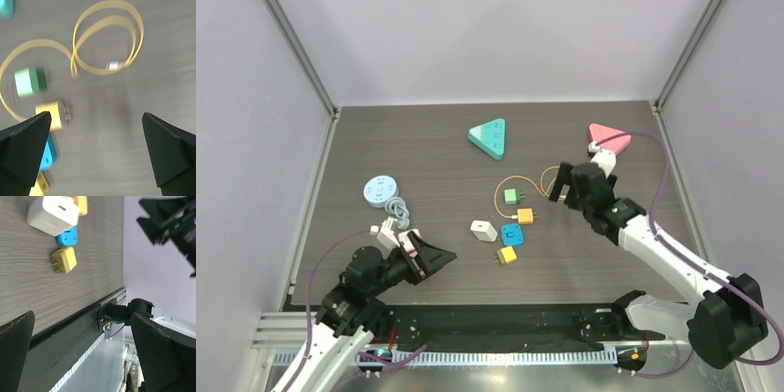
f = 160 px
[request] what depth is the white plug at (x=54, y=214) at
(in inches) Just the number.
[reply] 8.1
[request] Which has the lower depth value, the point at (x=181, y=277) or the point at (x=152, y=327)?
[reply] point at (x=152, y=327)
[request] From the white plug at (x=54, y=214), how far is the point at (x=78, y=324) (inches)? Just the number.
[reply] 10.6
[request] The point at (x=78, y=324) — depth (inches)? Just the number.
[reply] 15.8
[request] whats closer to the camera the point at (x=152, y=277) or the point at (x=134, y=337)
[reply] point at (x=134, y=337)
[request] Distance of the point at (x=49, y=378) from the lens (inches)? Just the number.
[reply] 11.9
[request] How far is the point at (x=184, y=329) from me, looking through this camera (inches)? Just the number.
[reply] 19.8
[request] Calculate the distance from the point at (x=49, y=378) to the point at (x=184, y=329). (in inches) Just the number.
[reply] 16.3
